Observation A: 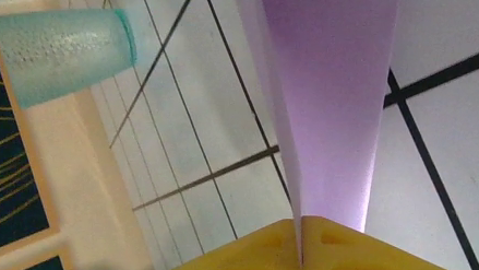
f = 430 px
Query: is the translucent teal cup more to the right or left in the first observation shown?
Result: Left.
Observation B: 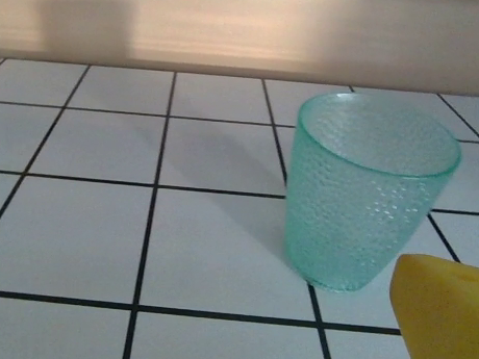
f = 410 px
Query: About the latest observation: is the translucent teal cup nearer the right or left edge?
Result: Right.
